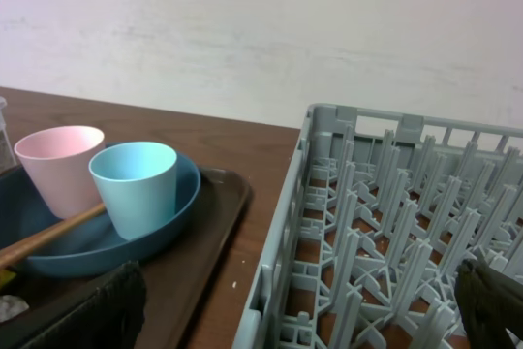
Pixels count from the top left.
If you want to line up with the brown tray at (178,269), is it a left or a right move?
That's left.
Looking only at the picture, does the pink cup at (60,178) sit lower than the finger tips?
No.
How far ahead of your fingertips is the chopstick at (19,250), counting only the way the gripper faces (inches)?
4.5 inches forward.
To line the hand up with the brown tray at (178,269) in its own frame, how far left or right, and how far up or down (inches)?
Shift 4.4 inches to the left and 5.5 inches down.
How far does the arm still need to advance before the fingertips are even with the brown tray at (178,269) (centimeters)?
About 16.3 centimeters.
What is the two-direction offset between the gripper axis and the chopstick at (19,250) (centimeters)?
The alignment correction needed for the chopstick at (19,250) in the tool frame is 20.4 centimeters to the left and 7.7 centimeters down.
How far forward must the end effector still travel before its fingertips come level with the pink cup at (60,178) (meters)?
0.196 meters.
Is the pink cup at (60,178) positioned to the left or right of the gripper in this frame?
Left, I think.
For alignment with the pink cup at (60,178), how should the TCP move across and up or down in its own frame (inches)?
The in-plane displacement from the gripper axis to the pink cup at (60,178) amounts to 8.9 inches to the left and 2.3 inches down.
